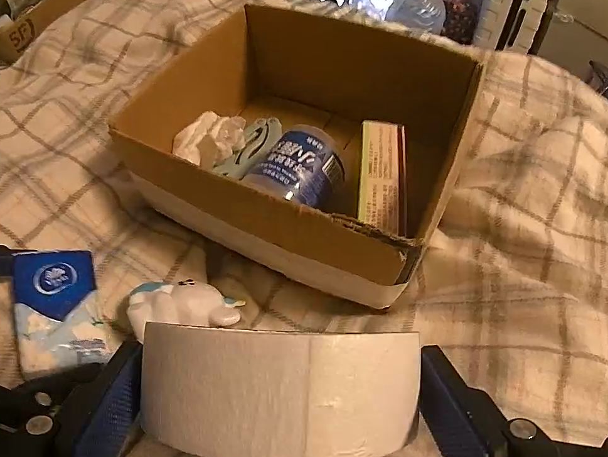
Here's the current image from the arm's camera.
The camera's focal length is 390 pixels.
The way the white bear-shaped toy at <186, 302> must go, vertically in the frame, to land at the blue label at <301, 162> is up.
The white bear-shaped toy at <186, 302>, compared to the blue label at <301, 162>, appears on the left side in the image.
